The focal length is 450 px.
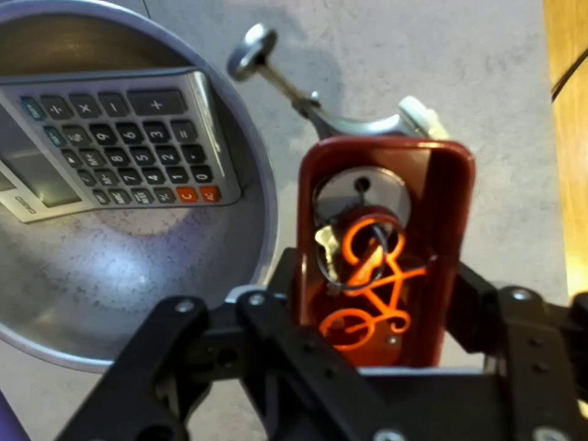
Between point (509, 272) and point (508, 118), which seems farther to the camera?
point (509, 272)

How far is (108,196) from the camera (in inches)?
10.62

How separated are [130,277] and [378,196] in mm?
217

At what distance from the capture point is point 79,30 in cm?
21.8

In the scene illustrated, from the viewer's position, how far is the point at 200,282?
0.299m

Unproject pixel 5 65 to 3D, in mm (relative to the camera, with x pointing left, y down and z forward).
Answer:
(148, -80, 226)

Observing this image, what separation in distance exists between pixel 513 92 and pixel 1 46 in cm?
28.6

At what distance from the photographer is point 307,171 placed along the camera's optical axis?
0.138 meters

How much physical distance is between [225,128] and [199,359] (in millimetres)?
153

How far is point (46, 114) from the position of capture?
0.227 meters

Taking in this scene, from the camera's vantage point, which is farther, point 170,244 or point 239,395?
point 239,395

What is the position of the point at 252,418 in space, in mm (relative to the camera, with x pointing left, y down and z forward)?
(34, 160, 360)

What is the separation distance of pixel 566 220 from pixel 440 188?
1.185 metres

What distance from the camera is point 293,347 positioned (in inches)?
3.78

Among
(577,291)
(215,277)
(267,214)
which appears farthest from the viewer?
(577,291)

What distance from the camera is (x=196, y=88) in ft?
0.674

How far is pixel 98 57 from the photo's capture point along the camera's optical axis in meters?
0.231

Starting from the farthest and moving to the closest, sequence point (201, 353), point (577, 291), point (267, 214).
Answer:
point (577, 291) > point (267, 214) > point (201, 353)

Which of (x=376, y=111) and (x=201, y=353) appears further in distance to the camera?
(x=376, y=111)

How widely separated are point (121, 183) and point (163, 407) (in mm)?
199

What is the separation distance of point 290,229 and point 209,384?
196 mm

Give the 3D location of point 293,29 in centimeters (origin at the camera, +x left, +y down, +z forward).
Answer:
(0.1, -11.5, 27.1)

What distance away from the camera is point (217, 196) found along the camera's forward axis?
266 millimetres
